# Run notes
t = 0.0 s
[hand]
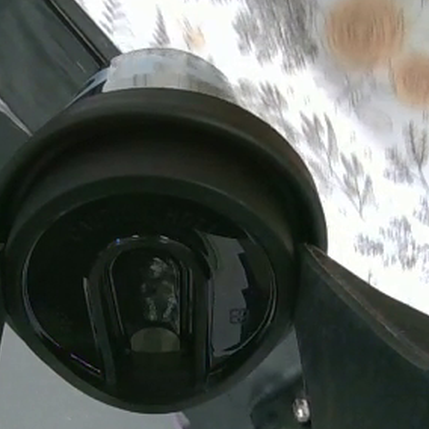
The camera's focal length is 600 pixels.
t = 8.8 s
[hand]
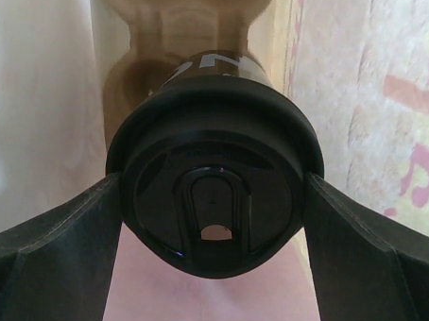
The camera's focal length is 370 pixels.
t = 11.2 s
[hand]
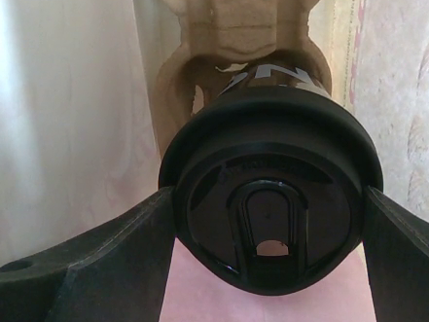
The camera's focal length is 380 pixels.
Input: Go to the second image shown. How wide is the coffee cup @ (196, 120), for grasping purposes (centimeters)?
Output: Around 7.8cm across.
